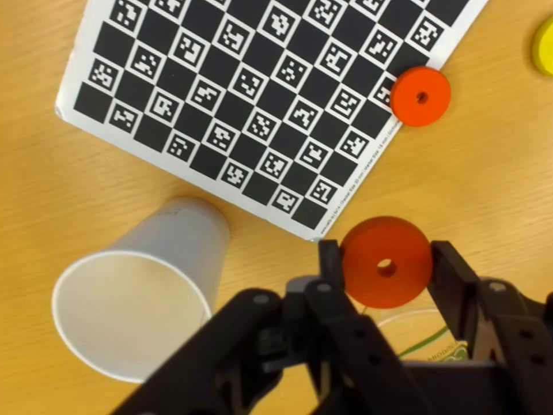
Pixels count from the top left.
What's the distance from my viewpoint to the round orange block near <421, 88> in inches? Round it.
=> 10 inches.
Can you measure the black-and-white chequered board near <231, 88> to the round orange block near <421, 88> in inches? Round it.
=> 5 inches.
